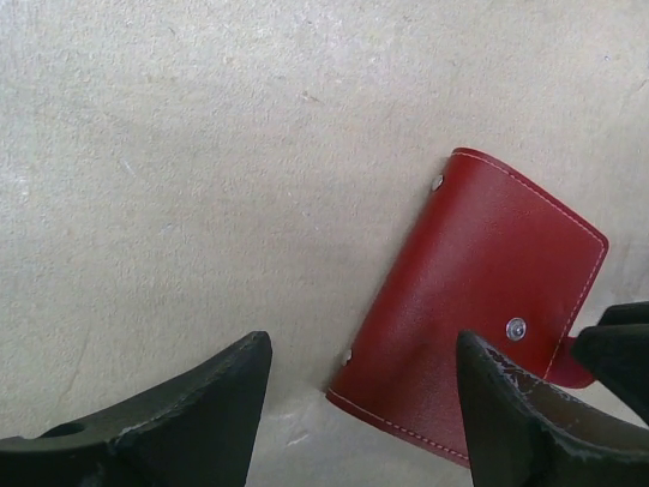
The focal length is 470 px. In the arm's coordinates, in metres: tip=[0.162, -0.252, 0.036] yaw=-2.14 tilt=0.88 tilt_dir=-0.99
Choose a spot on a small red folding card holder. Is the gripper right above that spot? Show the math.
Small red folding card holder: at (497, 262)
Going straight down, the gripper lands at: (333, 328)
Gap right in the picture ~ 0.055 m
Gap up in the picture ~ 0.024 m
Picture right, in the arm's axes = (cos(yaw), sin(yaw)) = (cos(-2.14), sin(-2.14)) = (-0.539, -0.842)
Picture up, in the arm's axes = (-sin(yaw), cos(yaw)) = (0.842, -0.539)
Move = gap right * picture right + gap up * picture up = 0.055 * (-0.539, -0.842) + 0.024 * (0.842, -0.539) = (-0.009, -0.059) m
Target = tip + move = (0.162, -0.252) + (-0.009, -0.059) = (0.153, -0.311) m
Length of the move = sqrt((-0.009)**2 + (-0.059)**2) = 0.060 m
Lined up (within 0.02 m)? 0.060 >= 0.02, so no
